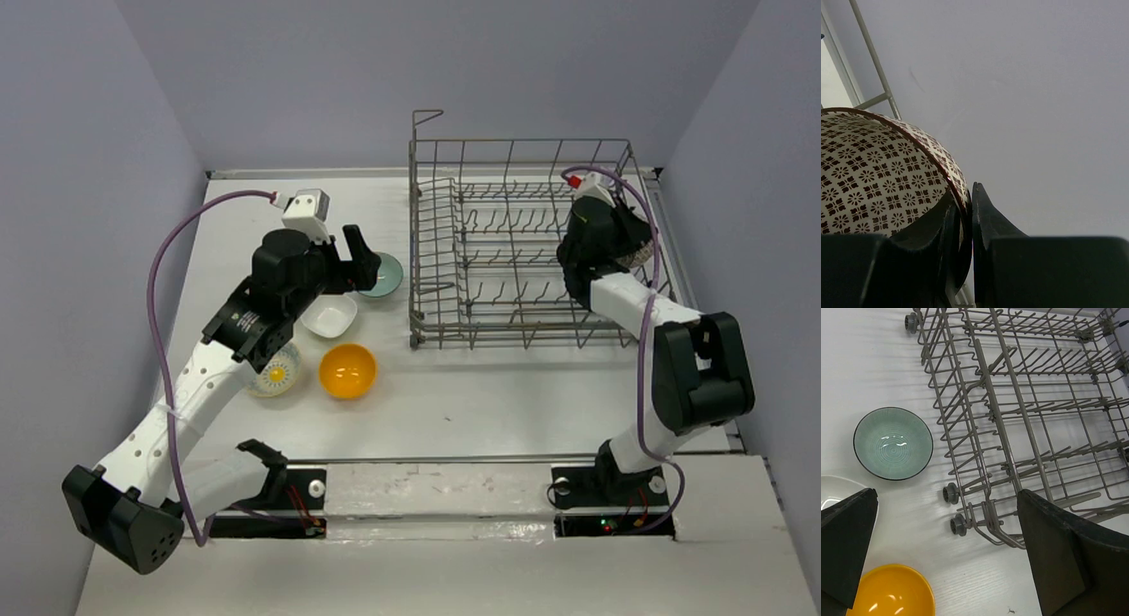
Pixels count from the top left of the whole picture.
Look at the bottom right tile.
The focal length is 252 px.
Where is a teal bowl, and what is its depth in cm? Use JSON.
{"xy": [893, 443], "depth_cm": 39.0}
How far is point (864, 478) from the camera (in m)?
0.387
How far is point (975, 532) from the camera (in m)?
0.423
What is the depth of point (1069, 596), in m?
0.082
